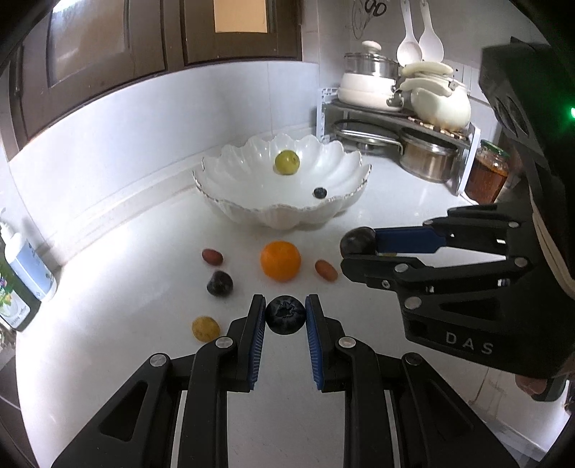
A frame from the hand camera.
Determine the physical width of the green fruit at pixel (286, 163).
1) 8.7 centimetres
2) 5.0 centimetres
2
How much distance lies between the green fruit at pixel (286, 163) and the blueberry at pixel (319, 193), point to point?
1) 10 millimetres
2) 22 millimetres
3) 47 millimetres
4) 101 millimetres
4
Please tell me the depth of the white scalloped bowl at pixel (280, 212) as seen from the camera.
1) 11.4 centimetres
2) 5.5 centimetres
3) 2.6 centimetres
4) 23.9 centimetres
4
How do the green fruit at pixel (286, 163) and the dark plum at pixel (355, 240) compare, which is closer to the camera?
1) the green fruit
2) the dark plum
2
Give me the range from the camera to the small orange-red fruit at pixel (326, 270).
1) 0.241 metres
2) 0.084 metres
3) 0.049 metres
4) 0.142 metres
1
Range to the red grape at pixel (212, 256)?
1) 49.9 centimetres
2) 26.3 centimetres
2
